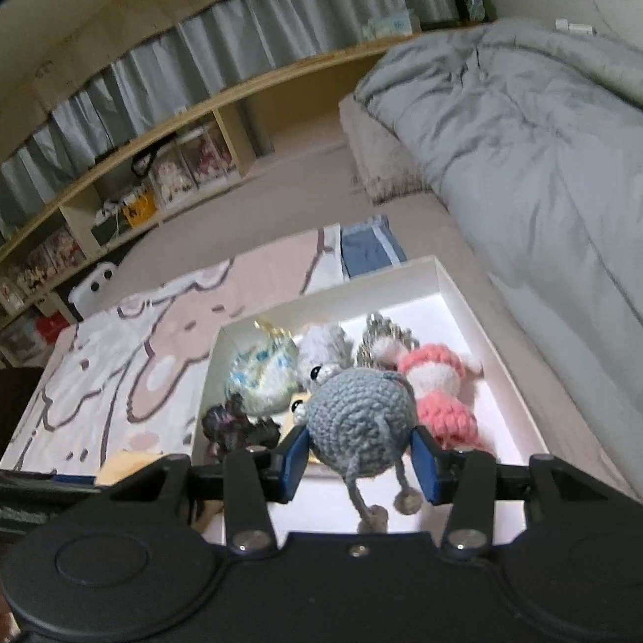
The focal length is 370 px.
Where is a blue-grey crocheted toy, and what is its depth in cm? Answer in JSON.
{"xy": [361, 416], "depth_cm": 12.2}
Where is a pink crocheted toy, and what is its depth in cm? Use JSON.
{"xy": [435, 371], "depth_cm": 28.4}
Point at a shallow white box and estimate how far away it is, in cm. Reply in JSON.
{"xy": [416, 293], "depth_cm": 42.7}
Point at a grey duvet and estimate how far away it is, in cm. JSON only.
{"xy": [586, 168], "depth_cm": 31.4}
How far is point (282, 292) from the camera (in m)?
0.52
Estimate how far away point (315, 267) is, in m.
0.52
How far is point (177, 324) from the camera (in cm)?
55.6
